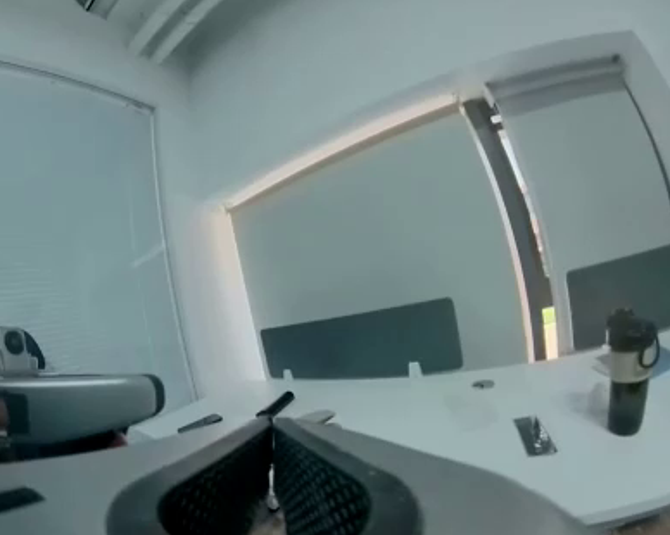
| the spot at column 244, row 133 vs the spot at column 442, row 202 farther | The spot at column 244, row 133. |
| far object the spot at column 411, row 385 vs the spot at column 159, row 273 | The spot at column 159, row 273. |
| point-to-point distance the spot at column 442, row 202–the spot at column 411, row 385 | 658 mm. |
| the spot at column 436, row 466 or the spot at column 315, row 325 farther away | The spot at column 315, row 325. |
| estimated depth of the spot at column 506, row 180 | 935 mm. |
